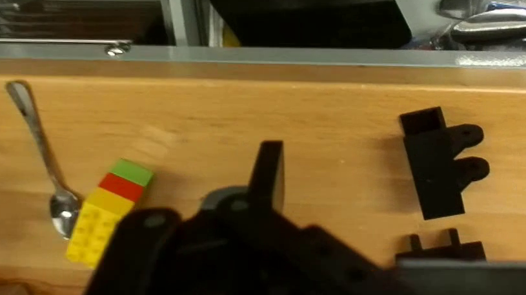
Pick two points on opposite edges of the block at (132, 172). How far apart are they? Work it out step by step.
Physical size ≈ 3.3 cm
Opposite edges: (114, 164), (150, 180)
Size in pixels = √((150 - 114)² + (180 - 164)²) = 39 px
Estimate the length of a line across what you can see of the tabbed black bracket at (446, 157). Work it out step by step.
Physical size ≈ 8.2 cm
Opposite edges: (438, 107), (457, 214)
Size in pixels = √((457 - 438)² + (214 - 107)²) = 109 px
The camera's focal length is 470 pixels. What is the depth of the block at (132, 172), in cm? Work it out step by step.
Distance from the camera = focal length · physical size / size in pixels = 470 · 3.3 / 39 = 39.8 cm
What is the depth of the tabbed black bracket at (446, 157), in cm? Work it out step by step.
Distance from the camera = focal length · physical size / size in pixels = 470 · 8.2 / 109 = 35.4 cm
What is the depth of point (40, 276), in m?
0.49
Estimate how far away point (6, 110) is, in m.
0.39
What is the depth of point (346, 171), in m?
0.39
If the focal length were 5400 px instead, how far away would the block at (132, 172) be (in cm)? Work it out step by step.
Distance from the camera = focal length · physical size / size in pixels = 5400 · 3.3 / 39 = 456.9 cm
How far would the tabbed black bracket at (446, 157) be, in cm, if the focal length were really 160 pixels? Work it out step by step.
Distance from the camera = focal length · physical size / size in pixels = 160 · 8.2 / 109 = 12.0 cm
